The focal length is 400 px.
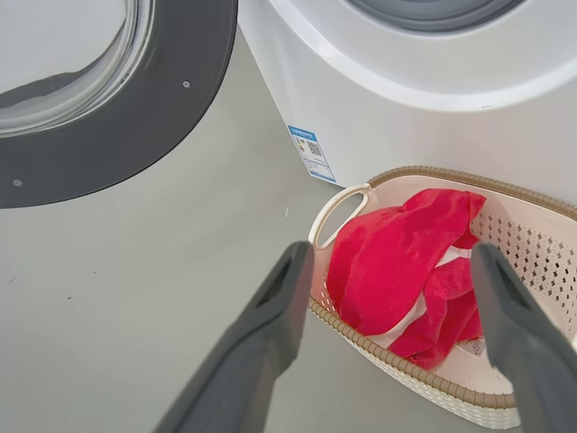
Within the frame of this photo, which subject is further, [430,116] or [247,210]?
[247,210]

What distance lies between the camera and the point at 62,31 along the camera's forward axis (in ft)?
1.511

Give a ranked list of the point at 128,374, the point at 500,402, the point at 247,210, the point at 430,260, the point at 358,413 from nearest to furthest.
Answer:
the point at 500,402, the point at 430,260, the point at 358,413, the point at 128,374, the point at 247,210

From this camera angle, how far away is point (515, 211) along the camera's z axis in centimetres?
42.2

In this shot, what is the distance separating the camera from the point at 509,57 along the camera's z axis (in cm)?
34.3

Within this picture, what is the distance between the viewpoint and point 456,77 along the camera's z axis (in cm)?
40.3

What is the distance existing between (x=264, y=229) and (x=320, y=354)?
30.4cm

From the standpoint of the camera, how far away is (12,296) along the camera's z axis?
3.125 ft

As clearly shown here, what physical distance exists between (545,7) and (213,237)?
0.678m

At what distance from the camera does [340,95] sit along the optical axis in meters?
0.541

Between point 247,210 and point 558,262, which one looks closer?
point 558,262

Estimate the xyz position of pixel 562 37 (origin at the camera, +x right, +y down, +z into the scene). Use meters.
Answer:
(0.227, -0.153, 0.292)

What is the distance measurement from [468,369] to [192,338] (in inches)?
16.73

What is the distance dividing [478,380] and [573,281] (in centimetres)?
15.8

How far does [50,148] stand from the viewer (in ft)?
1.670

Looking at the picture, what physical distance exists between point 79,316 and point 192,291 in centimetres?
23.3

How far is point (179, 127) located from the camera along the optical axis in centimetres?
55.0

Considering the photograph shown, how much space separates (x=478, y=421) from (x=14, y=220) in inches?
48.18

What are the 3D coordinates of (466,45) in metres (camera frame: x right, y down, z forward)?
(0.175, -0.173, 0.371)

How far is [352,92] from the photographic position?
1.703 ft

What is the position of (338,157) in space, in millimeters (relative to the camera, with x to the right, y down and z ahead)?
(82, -100, 662)

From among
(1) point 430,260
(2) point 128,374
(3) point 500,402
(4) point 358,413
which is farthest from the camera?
(2) point 128,374

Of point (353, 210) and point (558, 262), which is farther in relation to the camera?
point (353, 210)
